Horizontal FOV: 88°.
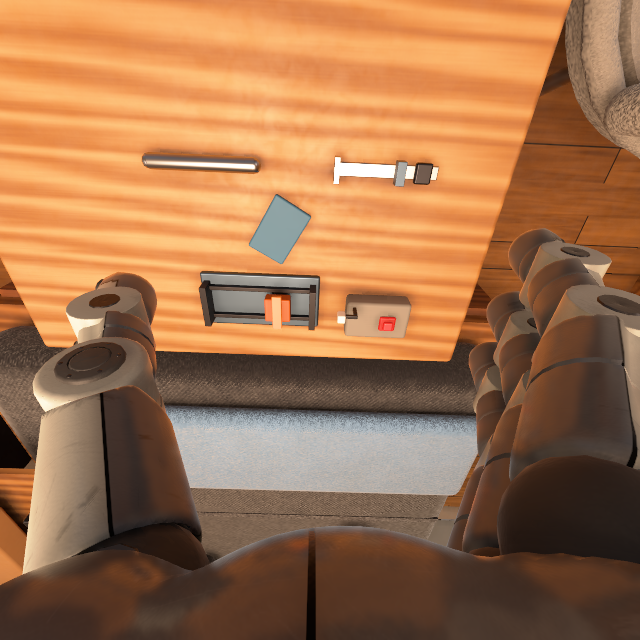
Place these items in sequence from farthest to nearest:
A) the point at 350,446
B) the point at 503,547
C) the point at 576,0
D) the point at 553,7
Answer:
the point at 350,446
the point at 576,0
the point at 553,7
the point at 503,547

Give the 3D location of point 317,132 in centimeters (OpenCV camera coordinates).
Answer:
(-0.4, -32.5, 56.8)

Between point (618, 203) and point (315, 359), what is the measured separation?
1.45 meters

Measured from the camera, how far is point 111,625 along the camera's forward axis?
3.3 cm

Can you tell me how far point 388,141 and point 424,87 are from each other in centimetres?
9.2

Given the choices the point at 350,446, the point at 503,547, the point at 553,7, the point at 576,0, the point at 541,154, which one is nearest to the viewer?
the point at 503,547

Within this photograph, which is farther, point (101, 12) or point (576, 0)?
point (576, 0)

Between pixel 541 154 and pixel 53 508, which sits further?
pixel 541 154

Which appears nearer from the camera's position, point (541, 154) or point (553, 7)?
point (553, 7)

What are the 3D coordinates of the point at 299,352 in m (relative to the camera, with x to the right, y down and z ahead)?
(-0.052, 0.083, 0.833)

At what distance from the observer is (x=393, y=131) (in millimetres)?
567

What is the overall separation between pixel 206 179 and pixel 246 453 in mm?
856

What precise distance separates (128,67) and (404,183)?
49.3cm

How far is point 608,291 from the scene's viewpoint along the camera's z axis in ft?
0.29

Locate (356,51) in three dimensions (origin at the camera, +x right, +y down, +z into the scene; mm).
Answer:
(57, -416, 509)

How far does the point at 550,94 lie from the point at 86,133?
4.785 ft

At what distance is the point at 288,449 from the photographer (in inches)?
42.51

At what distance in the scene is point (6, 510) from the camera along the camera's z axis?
43.76 inches

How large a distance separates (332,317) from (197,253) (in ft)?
1.08

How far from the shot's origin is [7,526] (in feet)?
3.46

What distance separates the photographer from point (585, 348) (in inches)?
2.62

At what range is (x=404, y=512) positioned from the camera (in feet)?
4.74

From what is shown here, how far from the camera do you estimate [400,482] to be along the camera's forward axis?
1179 millimetres
